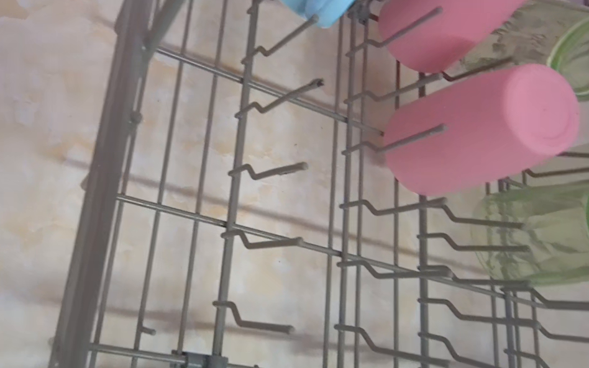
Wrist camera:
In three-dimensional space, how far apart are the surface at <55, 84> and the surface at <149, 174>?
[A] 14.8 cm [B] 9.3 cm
[B] 9.3 cm
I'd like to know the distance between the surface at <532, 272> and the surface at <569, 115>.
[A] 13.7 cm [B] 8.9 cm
[A] 13.7 cm
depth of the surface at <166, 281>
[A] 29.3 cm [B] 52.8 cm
[A] 29.3 cm
